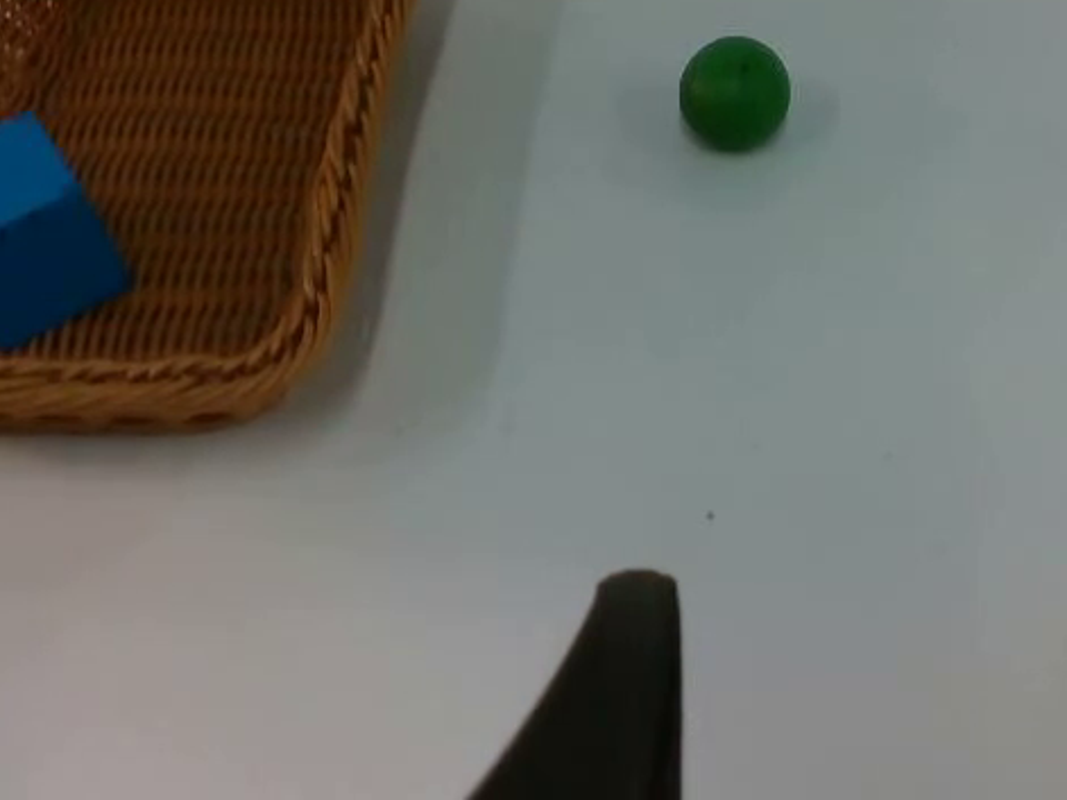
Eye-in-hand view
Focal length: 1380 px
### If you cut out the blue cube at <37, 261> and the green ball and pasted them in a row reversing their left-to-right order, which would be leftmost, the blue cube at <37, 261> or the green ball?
the green ball

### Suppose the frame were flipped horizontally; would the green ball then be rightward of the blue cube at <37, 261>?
no

